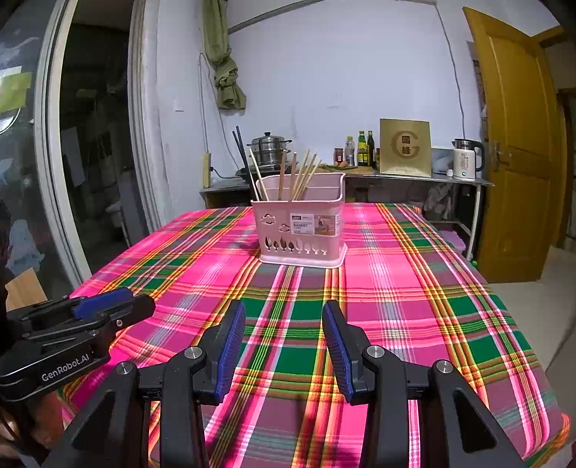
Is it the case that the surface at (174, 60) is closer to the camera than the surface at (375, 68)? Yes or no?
Yes.
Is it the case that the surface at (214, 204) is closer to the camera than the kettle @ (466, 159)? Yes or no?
No.
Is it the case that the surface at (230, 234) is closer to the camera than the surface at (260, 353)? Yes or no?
No.
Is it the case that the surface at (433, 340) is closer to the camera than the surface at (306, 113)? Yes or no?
Yes.
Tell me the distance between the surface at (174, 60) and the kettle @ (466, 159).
About 180.4 cm.
